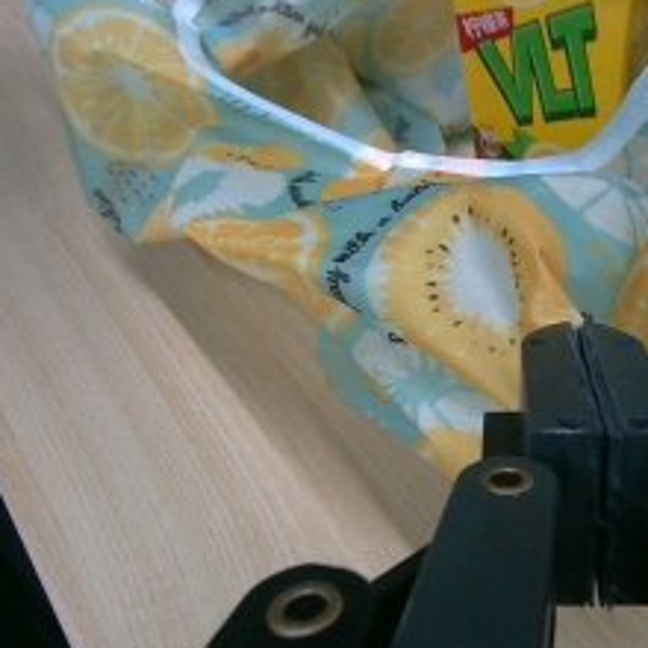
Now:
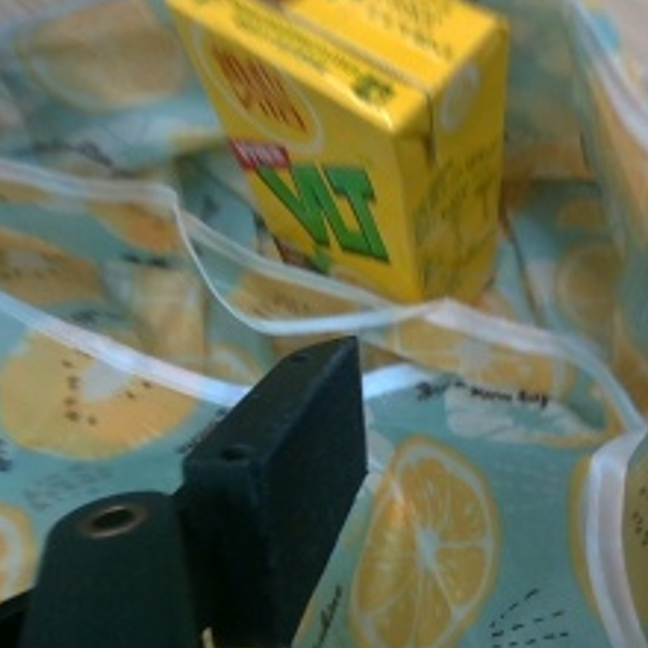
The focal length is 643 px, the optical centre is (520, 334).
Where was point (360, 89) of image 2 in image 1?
out of view
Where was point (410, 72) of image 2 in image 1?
out of view
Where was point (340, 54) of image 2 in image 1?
out of view
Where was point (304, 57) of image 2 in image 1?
out of view
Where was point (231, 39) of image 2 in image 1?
out of view
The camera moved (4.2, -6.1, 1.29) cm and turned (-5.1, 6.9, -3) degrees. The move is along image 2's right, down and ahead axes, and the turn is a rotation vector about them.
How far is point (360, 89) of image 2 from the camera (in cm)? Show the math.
Same point in image 1: out of view, so can't triangulate
Estimated depth: about 12.8 cm
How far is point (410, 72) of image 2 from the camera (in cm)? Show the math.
Same point in image 1: out of view, so can't triangulate
Estimated depth: about 13.1 cm
